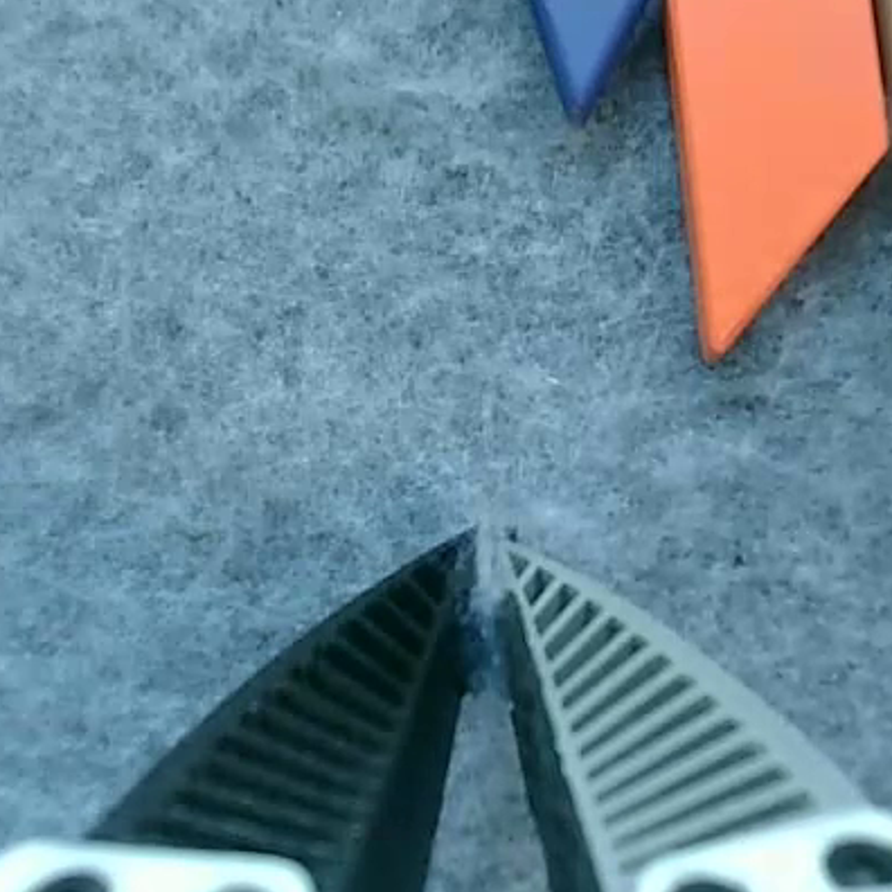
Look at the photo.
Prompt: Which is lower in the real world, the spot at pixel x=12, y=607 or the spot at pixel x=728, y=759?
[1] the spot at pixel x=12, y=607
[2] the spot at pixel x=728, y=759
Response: 1

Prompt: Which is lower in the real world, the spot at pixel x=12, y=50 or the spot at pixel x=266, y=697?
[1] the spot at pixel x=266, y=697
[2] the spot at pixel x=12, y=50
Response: 2

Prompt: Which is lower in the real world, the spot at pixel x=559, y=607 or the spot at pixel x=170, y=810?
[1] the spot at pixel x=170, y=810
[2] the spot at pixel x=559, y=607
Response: 2

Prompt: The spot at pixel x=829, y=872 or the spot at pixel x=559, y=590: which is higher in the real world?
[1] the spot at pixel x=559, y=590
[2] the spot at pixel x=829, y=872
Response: 2

